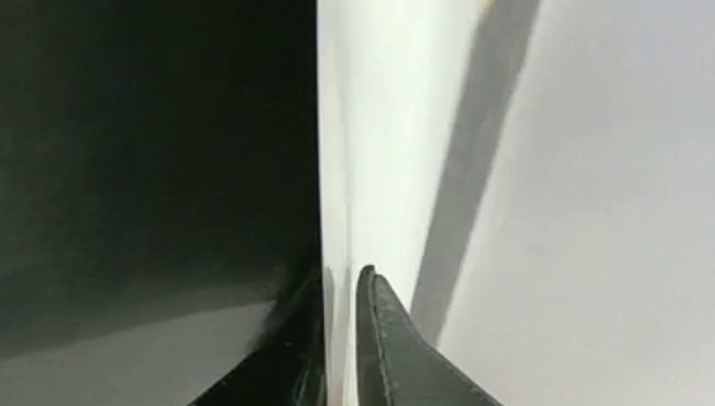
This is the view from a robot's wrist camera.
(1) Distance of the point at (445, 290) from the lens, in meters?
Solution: Approximately 0.664 meters.
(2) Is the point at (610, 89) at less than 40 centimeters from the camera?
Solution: Nope.
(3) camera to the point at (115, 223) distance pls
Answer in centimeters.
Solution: Approximately 22.2 centimeters.
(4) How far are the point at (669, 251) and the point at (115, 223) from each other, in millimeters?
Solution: Approximately 571 millimeters.
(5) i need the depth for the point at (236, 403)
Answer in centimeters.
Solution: Approximately 8.6 centimeters.
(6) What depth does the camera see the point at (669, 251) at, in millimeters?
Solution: Approximately 684 millimeters.
